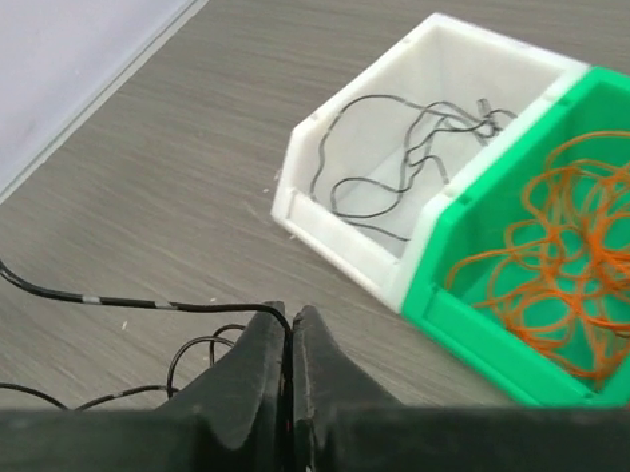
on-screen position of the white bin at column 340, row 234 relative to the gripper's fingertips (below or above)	above
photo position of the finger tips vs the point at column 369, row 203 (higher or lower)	lower
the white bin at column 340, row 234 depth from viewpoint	365 mm
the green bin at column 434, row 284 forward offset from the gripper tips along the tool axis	107 mm
